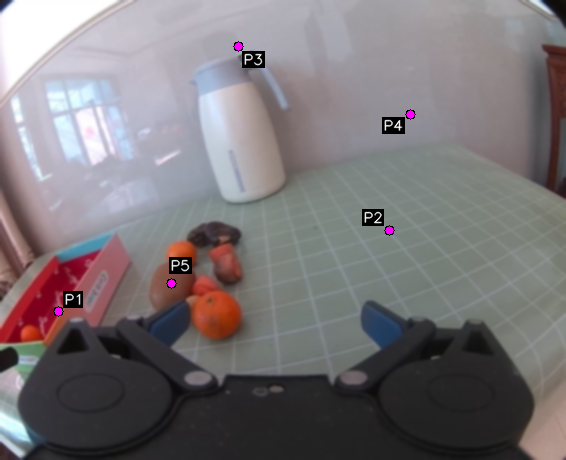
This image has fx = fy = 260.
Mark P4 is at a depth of 50.8 centimetres.
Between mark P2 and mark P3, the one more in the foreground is mark P2.
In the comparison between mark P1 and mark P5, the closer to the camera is mark P5.
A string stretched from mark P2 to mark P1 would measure 49.8 centimetres.
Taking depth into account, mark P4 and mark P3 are 41.0 centimetres apart.
